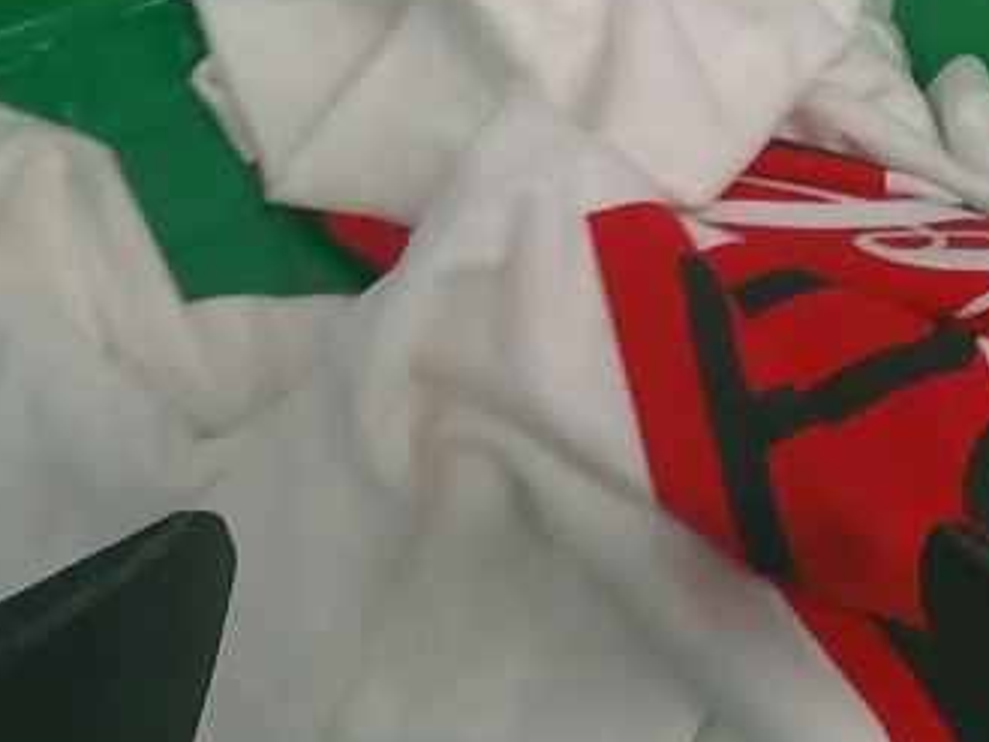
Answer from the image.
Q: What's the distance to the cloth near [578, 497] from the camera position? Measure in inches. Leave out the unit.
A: 7
